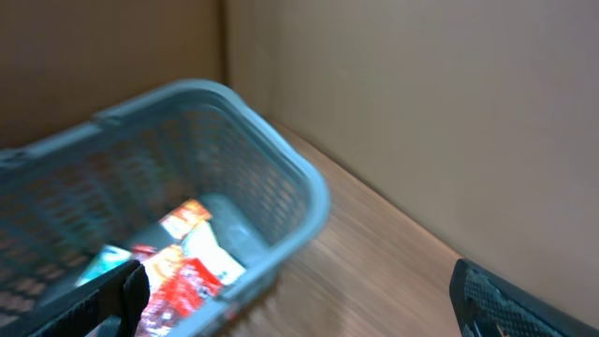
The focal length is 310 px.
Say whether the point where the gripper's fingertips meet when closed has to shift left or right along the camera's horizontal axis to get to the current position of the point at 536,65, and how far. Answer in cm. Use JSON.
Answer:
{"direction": "right", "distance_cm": 30.5}

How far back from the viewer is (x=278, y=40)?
2.171 ft

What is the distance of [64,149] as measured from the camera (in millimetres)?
372

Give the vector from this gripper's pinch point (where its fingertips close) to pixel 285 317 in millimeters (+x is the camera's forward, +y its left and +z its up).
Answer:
(440, 24, -229)

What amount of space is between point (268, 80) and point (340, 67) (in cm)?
23.1

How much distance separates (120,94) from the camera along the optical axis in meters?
0.483

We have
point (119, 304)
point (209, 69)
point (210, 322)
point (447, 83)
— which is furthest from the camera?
point (209, 69)

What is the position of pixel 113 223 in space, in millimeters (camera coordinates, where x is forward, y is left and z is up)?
(502, 311, -89)

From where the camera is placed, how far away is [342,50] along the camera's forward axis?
57.0cm

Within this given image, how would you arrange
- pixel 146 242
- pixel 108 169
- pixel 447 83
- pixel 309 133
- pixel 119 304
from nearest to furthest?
pixel 119 304 < pixel 108 169 < pixel 447 83 < pixel 146 242 < pixel 309 133

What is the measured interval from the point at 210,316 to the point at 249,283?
45mm

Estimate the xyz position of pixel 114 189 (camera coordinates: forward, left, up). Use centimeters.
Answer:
(46.2, 28.4, -3.1)

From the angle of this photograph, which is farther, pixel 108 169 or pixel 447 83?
pixel 447 83

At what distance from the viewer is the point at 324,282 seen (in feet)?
1.903

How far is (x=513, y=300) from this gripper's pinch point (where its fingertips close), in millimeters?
56

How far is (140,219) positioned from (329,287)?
369 millimetres

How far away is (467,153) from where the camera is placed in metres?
0.516

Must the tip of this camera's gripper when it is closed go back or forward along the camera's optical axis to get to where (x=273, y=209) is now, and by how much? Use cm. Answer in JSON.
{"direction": "forward", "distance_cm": 38.6}

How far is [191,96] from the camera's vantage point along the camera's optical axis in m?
0.441

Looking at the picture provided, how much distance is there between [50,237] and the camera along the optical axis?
1.432ft

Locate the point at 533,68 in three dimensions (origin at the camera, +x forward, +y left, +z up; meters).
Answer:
(0.389, -0.303, 0.130)

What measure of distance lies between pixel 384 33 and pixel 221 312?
0.469 m

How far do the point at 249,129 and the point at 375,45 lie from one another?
0.888ft

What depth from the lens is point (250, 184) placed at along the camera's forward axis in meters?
0.507

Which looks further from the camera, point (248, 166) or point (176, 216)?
point (176, 216)

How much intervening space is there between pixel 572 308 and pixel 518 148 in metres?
0.342

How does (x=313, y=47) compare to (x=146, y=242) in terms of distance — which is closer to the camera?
(x=146, y=242)
